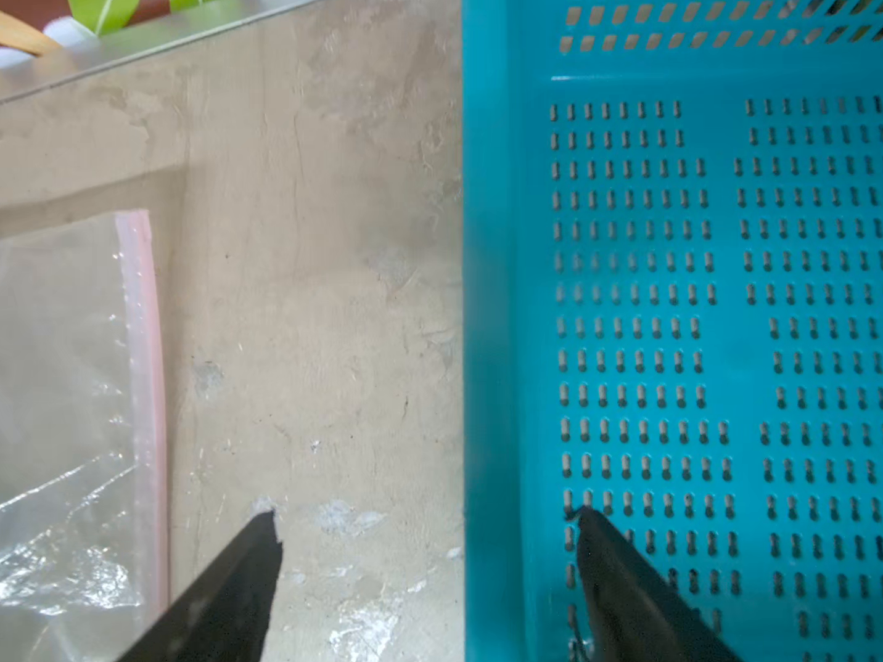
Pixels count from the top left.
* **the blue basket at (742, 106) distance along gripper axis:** 17 cm
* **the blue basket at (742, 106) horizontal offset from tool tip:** 16 cm to the right
